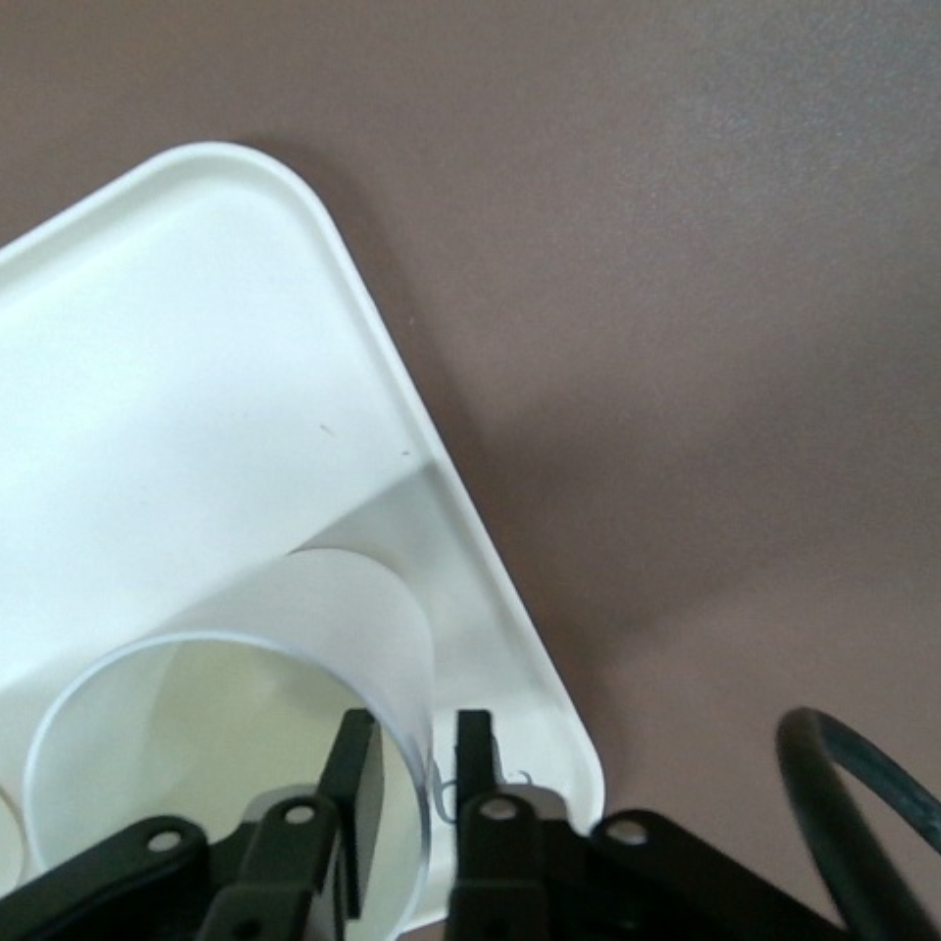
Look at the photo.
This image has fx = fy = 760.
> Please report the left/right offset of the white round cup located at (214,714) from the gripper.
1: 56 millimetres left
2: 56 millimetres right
1
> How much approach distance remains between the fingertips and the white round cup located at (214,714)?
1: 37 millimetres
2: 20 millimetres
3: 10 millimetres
1
